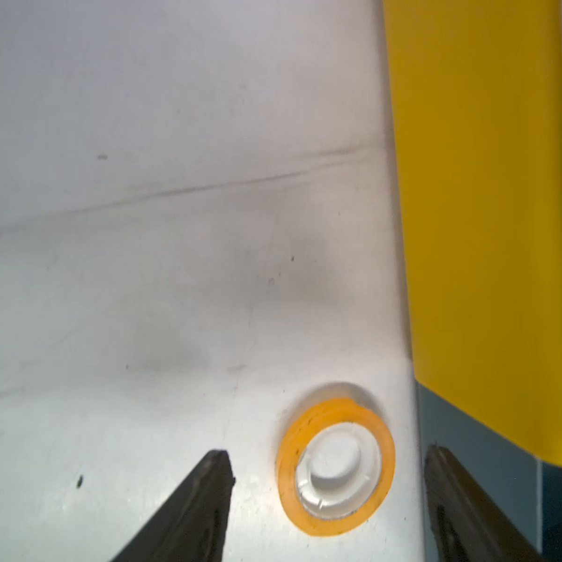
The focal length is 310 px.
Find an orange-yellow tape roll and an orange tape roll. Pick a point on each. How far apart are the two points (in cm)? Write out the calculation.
Orange-yellow tape roll: at (339, 410), depth ≈ 13.5 cm
Orange tape roll: at (336, 449), depth ≈ 14.2 cm
Difference across the image ≈ 1.9 cm
Depth difference = 14.2 − 13.5 = 0.7 cm
Total distance = √(difference across the image² + depth difference²) = √(1.9² + 0.7²) = 2.0 cm
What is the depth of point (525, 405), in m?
0.089
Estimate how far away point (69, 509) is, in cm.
11.0
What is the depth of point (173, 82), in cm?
11.1
